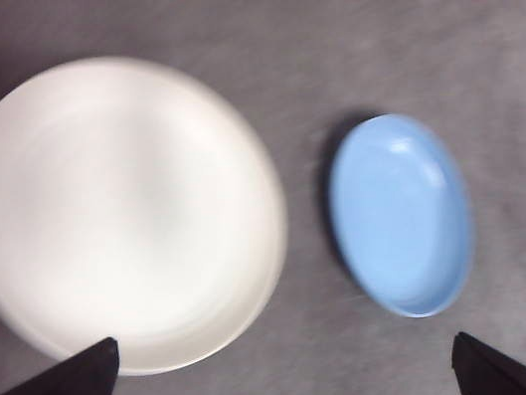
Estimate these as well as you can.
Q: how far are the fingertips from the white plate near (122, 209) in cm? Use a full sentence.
The Euclidean distance from the gripper fingertips to the white plate near (122, 209) is 21.9 cm.

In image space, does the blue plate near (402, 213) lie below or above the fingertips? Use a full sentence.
The blue plate near (402, 213) appears above the fingertips in the picture.

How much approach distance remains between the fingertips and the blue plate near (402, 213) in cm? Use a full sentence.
The fingertips would come level with the blue plate near (402, 213) after a forward move of 34.0 cm.

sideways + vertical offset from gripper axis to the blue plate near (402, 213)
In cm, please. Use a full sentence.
In the gripper's frame, pointing the fingers straight at the blue plate near (402, 213) calls for a shift of 11.7 cm right and 6.7 cm down.

